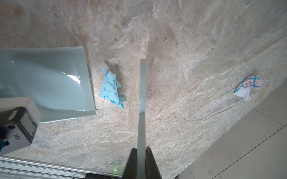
camera-to-point at (249, 19) distance: 7.3 inches
camera-to-pink-and-white scrap near (248, 85) distance: 9.3 inches
camera-to-point at (39, 17) distance: 5.8 inches
camera-to-point at (136, 145) distance: 11.8 inches
